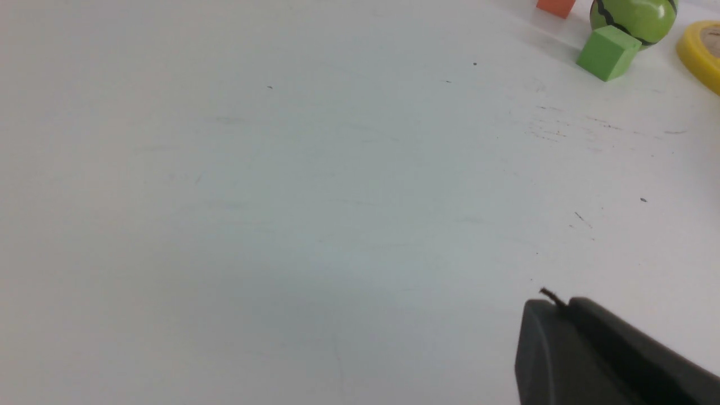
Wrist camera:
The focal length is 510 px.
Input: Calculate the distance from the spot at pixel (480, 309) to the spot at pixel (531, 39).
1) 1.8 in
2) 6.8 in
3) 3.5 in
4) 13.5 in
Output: 4)
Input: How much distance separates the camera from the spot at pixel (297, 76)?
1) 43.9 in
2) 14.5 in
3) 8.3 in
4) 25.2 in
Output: 2)
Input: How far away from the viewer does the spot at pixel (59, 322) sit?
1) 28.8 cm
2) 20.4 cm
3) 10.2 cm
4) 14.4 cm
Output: 2)
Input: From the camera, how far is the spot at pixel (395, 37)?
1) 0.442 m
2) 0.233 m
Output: 1)
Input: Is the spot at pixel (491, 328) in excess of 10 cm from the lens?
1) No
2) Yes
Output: 2)
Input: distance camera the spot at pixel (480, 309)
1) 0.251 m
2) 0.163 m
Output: 1)
